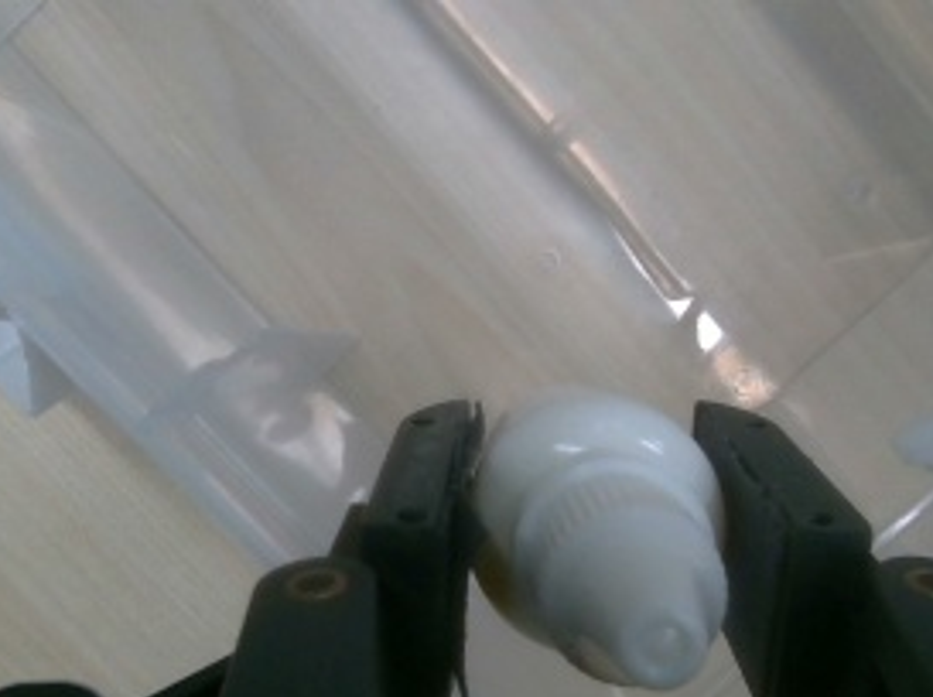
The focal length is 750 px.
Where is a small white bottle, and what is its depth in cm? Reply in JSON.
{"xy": [606, 534], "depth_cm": 7.4}
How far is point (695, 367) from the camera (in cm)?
21.6
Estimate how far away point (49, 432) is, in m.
0.209
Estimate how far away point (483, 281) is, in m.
0.211
